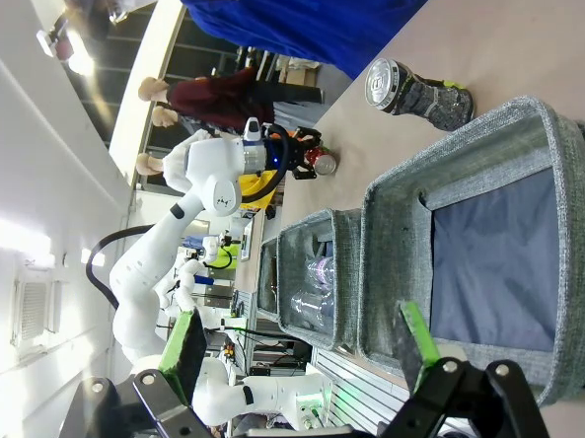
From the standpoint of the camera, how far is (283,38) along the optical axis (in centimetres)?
74.3

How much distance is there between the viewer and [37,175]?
2.370 m

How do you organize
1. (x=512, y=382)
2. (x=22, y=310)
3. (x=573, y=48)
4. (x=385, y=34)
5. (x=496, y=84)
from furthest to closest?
1. (x=22, y=310)
2. (x=385, y=34)
3. (x=496, y=84)
4. (x=573, y=48)
5. (x=512, y=382)

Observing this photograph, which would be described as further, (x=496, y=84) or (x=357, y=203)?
(x=357, y=203)

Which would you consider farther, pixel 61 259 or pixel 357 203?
pixel 61 259

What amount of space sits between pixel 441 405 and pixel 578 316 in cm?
16.8

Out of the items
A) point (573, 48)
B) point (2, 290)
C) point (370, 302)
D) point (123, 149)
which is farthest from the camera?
point (123, 149)

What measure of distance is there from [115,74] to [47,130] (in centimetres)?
246.3

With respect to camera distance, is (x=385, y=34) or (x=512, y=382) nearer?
(x=512, y=382)

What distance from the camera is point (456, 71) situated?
0.417 metres

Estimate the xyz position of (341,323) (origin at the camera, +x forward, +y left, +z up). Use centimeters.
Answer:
(50.0, -7.1, -15.0)

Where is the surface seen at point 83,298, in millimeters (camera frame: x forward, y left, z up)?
(3547, 2382, -906)

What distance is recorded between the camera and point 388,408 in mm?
688

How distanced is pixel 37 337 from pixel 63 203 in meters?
1.273

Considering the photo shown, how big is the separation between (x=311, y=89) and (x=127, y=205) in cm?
398.3

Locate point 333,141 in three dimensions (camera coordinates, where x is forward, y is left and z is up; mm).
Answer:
(866, -102, 190)

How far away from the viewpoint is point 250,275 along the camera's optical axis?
2601 millimetres

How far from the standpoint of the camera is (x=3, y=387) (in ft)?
5.671

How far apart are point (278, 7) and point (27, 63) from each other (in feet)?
7.680

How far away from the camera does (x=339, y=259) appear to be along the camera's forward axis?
0.516 meters

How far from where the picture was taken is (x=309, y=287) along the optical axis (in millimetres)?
769

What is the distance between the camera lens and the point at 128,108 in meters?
4.779

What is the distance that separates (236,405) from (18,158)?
2353 mm
